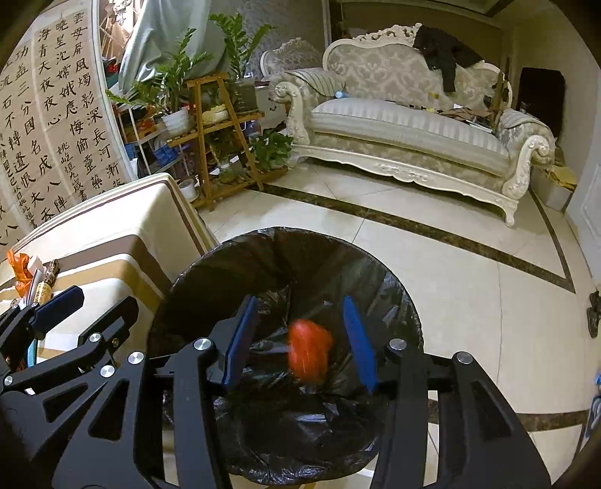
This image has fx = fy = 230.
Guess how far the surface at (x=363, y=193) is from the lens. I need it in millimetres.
1331 millimetres.
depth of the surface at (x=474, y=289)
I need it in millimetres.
786 millimetres.
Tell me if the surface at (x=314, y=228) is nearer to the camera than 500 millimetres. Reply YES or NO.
NO.
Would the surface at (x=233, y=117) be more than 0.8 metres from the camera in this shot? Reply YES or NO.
YES.
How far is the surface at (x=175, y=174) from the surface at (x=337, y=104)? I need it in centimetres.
114.5 centimetres.
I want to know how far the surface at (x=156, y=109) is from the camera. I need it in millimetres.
1182 millimetres.
